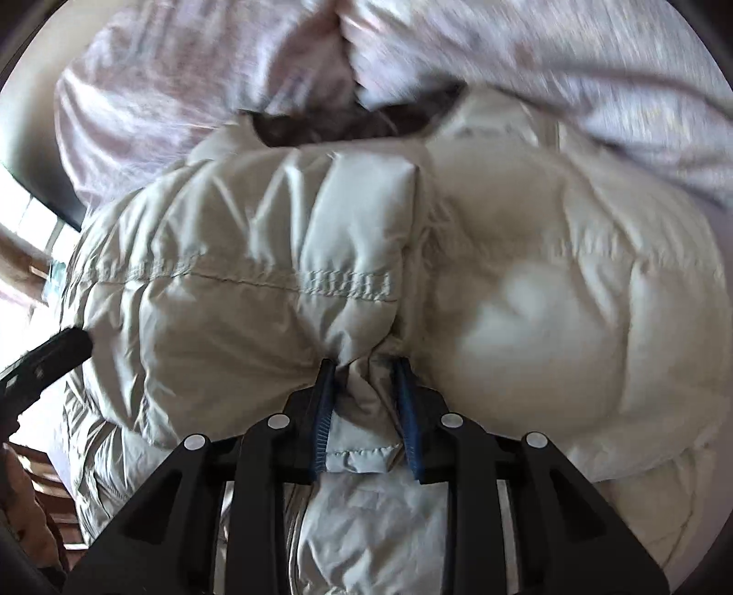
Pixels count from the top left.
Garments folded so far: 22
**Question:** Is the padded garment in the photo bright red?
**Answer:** No, the padded garment is a pale grey or beige colour.

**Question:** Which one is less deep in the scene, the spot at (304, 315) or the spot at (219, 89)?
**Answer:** spot at (304, 315)

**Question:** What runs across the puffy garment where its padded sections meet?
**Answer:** Stitched, puckered seams

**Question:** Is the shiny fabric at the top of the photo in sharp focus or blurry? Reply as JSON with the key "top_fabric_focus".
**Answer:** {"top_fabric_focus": "blurry"}

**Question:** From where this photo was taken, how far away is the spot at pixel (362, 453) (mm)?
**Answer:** 93

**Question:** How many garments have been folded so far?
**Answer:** So far, 22 garments have been folded.

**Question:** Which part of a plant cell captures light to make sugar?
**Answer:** The chloroplast

